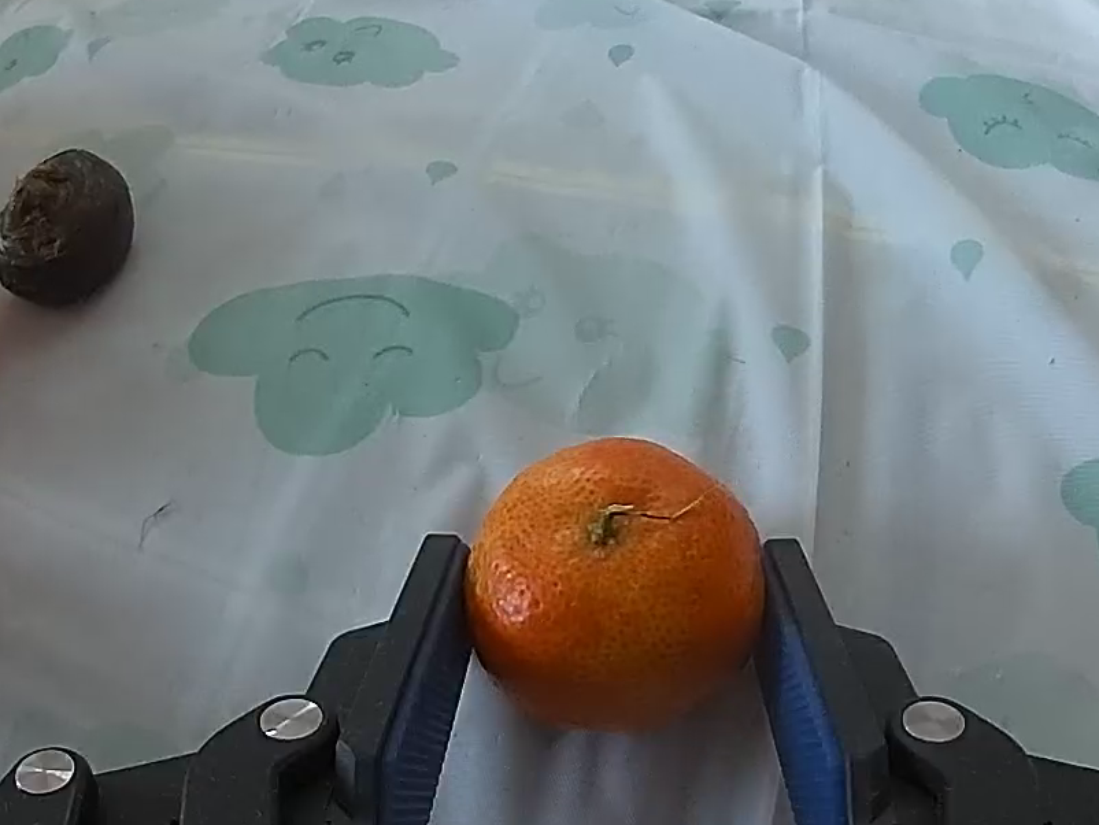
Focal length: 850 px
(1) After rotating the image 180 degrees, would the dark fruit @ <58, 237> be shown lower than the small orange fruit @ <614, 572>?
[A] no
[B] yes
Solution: B
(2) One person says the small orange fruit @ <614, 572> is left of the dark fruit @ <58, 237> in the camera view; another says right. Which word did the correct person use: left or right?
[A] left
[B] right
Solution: B
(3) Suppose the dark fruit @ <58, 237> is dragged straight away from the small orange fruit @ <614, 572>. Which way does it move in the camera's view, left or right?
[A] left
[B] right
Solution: A
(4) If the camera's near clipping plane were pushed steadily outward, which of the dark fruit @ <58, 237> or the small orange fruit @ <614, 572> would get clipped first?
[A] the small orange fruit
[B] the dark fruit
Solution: A
